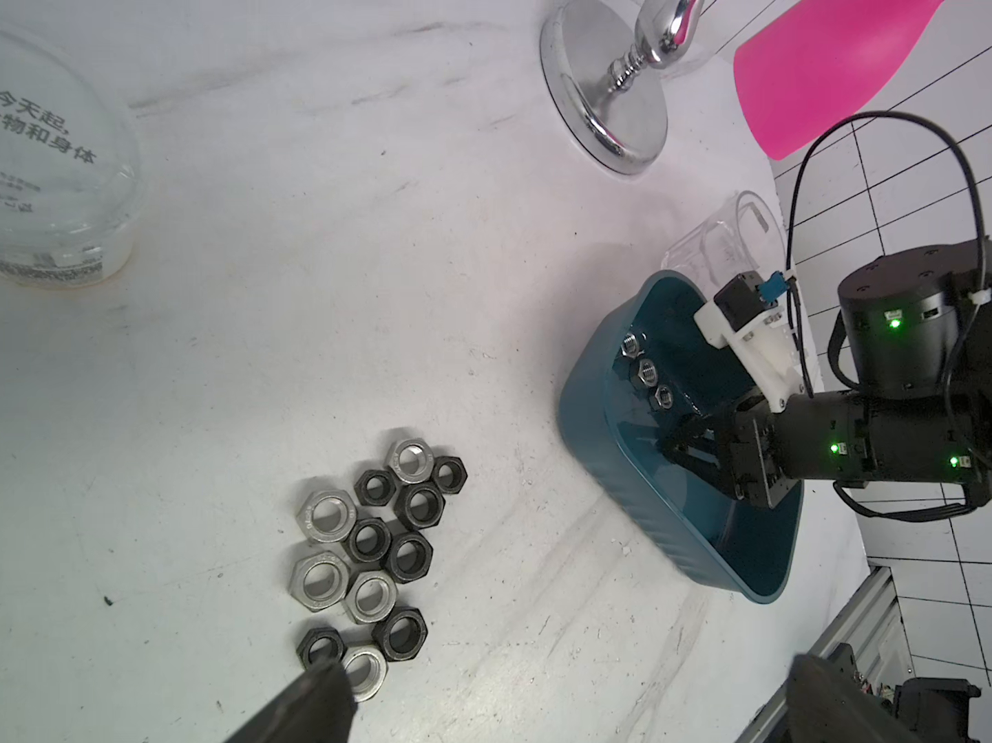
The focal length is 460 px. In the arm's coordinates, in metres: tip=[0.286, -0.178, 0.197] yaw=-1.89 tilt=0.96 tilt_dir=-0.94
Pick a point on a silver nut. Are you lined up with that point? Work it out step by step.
Silver nut: at (319, 586)
Where the gripper would land if lowered straight down: (328, 605)
Gap right in the image ~ -0.003 m
Gap up in the image ~ 0.007 m
Image right, in the arm's axes = (cos(yaw), sin(yaw)) = (cos(-1.89), sin(-1.89)) = (-0.314, -0.949)
Image up, in the arm's axes = (-sin(yaw), cos(yaw)) = (0.949, -0.314)
Move = gap right * image right + gap up * image up = -0.003 * (-0.314, -0.949) + 0.007 * (0.949, -0.314) = (0.008, 0.001) m
Goal = tip + move = (0.286, -0.178) + (0.008, 0.001) = (0.294, -0.177) m
Distance to move = sqrt(0.008**2 + 0.001**2) = 0.008 m
Lined up (within 0.02 m)? 0.008 < 0.02, so yes
